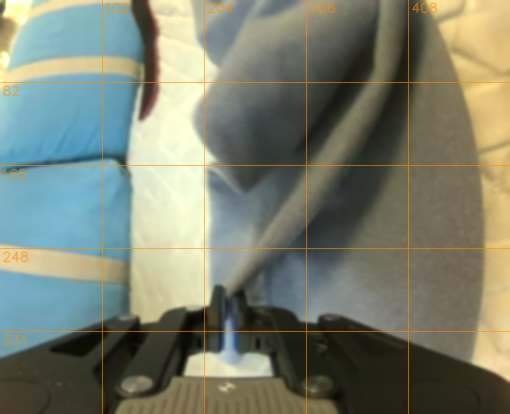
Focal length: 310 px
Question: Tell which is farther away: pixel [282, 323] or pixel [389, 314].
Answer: pixel [389, 314]

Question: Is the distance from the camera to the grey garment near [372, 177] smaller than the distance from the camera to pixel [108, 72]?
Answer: Yes.

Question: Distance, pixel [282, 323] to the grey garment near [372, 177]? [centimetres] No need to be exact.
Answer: 8

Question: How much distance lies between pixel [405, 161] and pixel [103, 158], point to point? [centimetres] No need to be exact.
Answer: 52

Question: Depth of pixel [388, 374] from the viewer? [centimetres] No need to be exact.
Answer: 6

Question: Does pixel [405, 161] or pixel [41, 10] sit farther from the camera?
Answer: pixel [41, 10]

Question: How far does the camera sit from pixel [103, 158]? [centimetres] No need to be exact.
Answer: 51

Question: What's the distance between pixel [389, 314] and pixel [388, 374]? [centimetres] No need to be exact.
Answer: 7

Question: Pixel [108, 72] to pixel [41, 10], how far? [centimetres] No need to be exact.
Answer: 31

